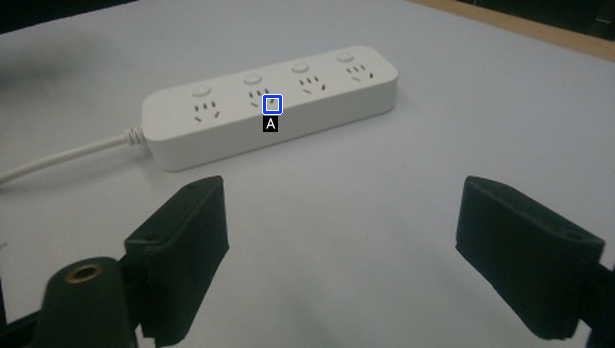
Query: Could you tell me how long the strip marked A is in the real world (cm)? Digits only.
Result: 20.1
